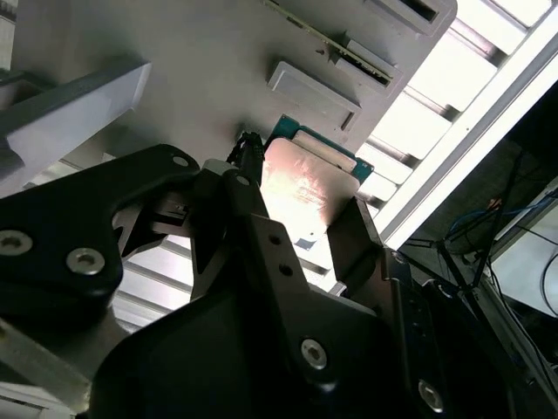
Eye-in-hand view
distance from camera to pixel (x=284, y=188) in meters?
About 0.148m
How far is pixel (x=540, y=337) from where the picture was taken in meters?
About 1.568m
Quick one: depth of pixel (x=165, y=367) in meters?
About 0.058m
If you measured from the camera, how much farther would pixel (x=137, y=260) be than pixel (x=282, y=342) in meters?
About 0.238m
Distance of pixel (x=404, y=240) from the lens in meters?
About 0.281m
What is the true 3D distance from pixel (x=404, y=240) to pixel (x=540, y=337) in meters?
About 1.788m
Tell me how far it is between pixel (x=284, y=188) and pixel (x=137, y=260). Answer in meters.
About 0.206m
